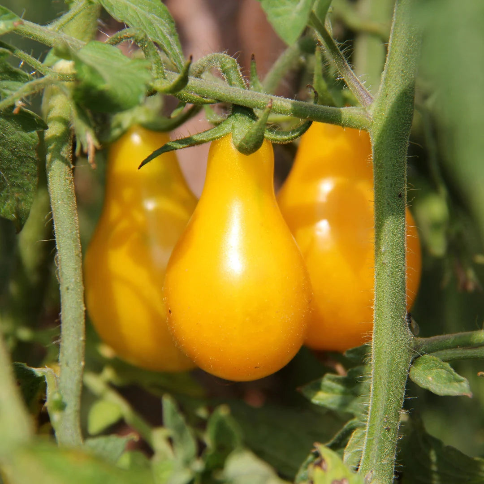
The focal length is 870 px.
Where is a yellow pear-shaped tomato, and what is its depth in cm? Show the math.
Location: (237, 272)
Endpoints: (230, 135), (239, 379)
Apparent size = √((239 - 230)² + (379 - 135)²) = 244 px
True size ≈ 4.5 cm
Distance from the camera = focal length × true size / apparent size = 870 × 4.5 / 244 = 16.0 cm
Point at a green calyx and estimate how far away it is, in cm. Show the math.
Location: (240, 132)
Endpoints: (143, 160), (311, 121)
Apparent size = √((311 - 143)² + (160 - 121)²) = 172 px
True size ≈ 3.2 cm
Distance from the camera = focal length × true size / apparent size = 870 × 3.2 / 172 = 16.2 cm
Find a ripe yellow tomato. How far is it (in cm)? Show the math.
Location: (136, 252)
Endpoints: (132, 362), (142, 128)
Apparent size = √((142 - 132)² + (362 - 128)²) = 234 px
True size ≈ 5.1 cm
Distance from the camera = focal length × true size / apparent size = 870 × 5.1 / 234 = 19.0 cm
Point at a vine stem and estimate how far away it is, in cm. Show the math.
Location: (66, 260)
Endpoints: (54, 86), (76, 444)
Apparent size = √((76 - 54)² + (444 - 86)²) = 359 px
True size ≈ 6.9 cm
Distance from the camera = focal length × true size / apparent size = 870 × 6.9 / 359 = 16.7 cm
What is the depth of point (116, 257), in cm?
18.7
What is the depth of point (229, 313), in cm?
15.9
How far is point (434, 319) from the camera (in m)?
0.250
